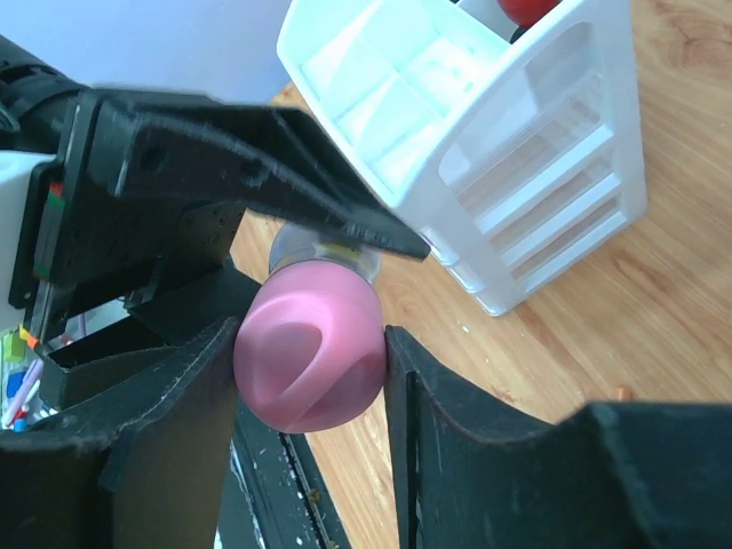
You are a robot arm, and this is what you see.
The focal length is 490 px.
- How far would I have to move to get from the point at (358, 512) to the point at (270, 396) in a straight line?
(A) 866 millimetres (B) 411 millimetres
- (B) 411 millimetres
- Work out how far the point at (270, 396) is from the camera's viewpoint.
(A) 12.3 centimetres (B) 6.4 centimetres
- (A) 12.3 centimetres
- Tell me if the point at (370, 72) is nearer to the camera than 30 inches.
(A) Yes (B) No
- (A) Yes
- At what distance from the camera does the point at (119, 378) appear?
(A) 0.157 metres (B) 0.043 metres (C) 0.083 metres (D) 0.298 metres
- (A) 0.157 metres
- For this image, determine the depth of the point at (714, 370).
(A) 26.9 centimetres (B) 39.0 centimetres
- (B) 39.0 centimetres
